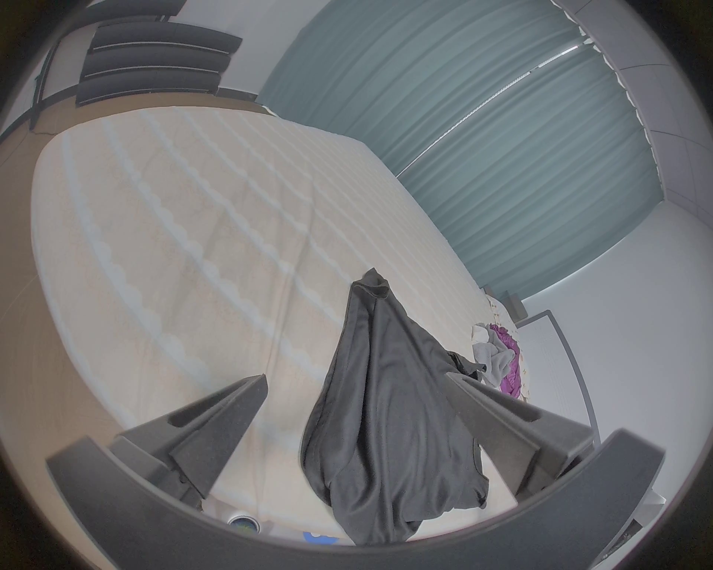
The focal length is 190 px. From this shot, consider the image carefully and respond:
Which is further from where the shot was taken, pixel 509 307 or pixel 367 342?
pixel 509 307

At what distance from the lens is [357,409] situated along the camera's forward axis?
18.1cm

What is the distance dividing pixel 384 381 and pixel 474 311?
80.3 centimetres

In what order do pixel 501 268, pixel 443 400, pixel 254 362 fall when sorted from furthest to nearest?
pixel 501 268, pixel 443 400, pixel 254 362

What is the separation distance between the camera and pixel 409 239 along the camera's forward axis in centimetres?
63.6

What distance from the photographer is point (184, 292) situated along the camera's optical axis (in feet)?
0.46

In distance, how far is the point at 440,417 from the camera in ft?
0.97

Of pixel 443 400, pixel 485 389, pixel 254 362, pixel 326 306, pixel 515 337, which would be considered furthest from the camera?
pixel 515 337

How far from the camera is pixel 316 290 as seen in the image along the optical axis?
0.837ft

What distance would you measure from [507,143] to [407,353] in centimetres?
168.6

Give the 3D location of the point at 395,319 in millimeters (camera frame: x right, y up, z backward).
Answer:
(72, -62, -342)

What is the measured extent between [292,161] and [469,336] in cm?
76.2

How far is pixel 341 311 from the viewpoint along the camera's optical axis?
0.884ft

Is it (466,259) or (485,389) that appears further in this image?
(466,259)

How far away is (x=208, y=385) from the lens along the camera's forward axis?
12.3cm

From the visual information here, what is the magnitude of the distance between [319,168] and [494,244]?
162.5 centimetres

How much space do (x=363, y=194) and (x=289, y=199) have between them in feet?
1.05

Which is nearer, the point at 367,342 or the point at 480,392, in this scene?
the point at 480,392

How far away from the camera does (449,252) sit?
112.7 centimetres

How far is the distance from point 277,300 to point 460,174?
1623mm

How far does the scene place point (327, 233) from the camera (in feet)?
1.09

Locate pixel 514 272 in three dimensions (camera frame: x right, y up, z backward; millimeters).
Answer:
(1485, 115, -1493)

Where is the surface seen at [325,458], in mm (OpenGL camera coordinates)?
(-27, -155, -135)
